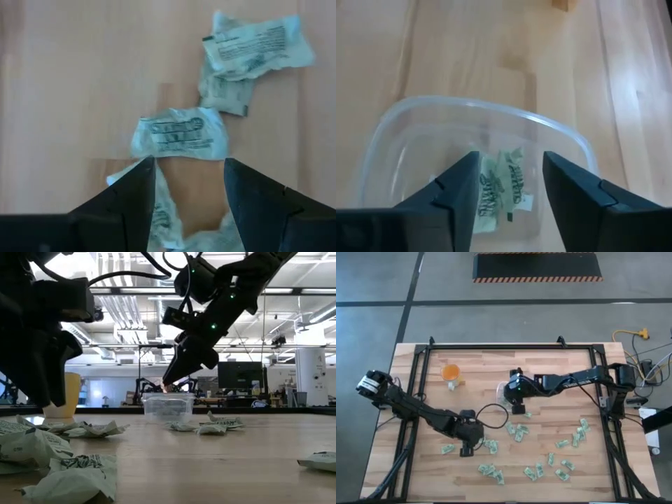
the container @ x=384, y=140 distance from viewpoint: 16 cm
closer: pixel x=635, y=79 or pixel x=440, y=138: pixel x=440, y=138
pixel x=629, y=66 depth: 28 cm
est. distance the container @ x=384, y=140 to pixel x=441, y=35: 10 cm
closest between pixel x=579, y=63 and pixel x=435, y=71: pixel x=435, y=71
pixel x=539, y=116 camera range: 21 cm
